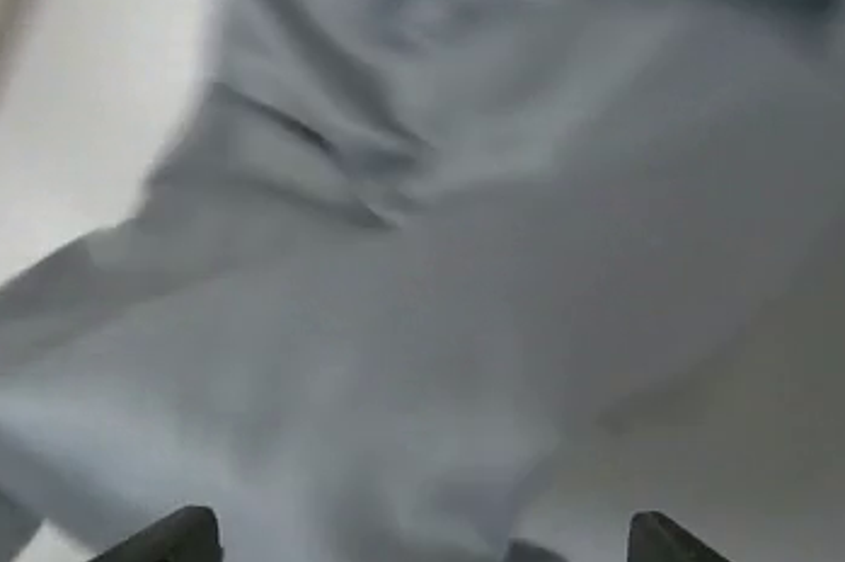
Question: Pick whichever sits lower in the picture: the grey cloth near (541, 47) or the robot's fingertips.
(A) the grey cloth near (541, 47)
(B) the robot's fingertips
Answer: B

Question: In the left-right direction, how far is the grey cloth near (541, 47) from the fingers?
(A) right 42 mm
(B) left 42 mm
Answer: A

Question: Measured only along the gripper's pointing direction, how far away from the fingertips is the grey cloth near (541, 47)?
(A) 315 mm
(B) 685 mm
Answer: A

